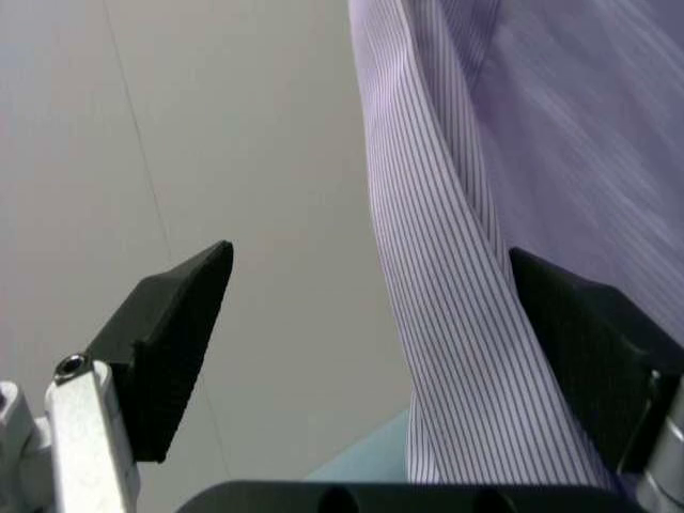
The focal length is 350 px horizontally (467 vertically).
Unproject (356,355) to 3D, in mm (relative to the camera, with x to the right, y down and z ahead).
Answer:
(26, 110, 526)

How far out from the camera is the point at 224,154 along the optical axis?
57.1 cm

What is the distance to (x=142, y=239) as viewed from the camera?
1.747 feet

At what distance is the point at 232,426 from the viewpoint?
0.490 m

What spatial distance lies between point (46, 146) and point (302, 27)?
43.8 cm

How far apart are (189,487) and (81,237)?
1.058 ft

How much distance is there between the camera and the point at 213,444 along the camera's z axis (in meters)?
0.484

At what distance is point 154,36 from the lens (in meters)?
0.588

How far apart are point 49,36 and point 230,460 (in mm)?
580

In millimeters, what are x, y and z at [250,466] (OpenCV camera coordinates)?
(-124, 218, 483)

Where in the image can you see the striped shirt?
(469, 278)

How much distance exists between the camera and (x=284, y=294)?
1.759 feet

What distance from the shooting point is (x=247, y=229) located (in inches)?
21.67

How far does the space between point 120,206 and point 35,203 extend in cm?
11.8

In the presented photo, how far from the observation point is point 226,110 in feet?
1.913
